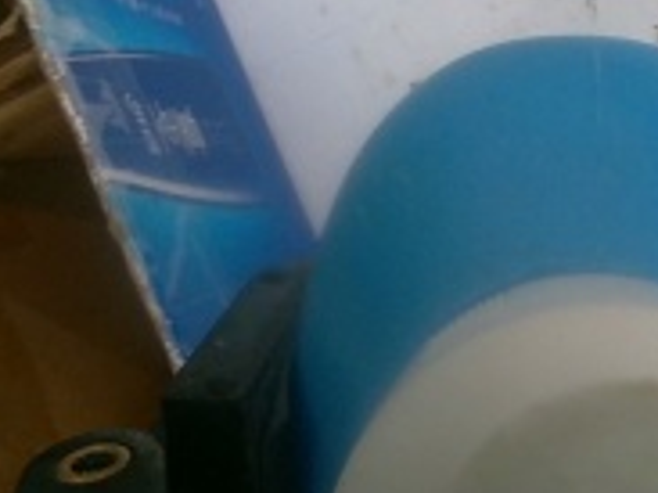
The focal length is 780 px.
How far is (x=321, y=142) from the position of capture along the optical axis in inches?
15.27

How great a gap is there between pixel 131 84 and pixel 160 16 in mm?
58

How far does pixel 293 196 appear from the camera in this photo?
0.384 metres

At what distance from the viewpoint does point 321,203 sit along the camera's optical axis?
392mm

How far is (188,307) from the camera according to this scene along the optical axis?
25.0 cm

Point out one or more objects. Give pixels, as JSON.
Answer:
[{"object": "bottle", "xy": [587, 235]}]

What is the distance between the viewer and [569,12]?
1.150ft

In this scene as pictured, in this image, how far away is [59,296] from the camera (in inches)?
13.95

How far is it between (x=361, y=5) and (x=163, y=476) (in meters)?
0.332

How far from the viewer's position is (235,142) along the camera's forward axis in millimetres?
341

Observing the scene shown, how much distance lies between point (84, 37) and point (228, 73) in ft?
0.392

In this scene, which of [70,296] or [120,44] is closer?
[120,44]

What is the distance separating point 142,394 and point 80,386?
0.118ft

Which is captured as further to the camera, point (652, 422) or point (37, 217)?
point (37, 217)

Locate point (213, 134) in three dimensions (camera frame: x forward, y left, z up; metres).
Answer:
(0.322, 0.044, 0.044)

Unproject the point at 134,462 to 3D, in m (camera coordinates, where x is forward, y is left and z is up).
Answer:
(0.077, 0.018, -0.020)

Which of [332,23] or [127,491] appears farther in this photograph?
[332,23]

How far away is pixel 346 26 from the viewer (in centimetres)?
37.8
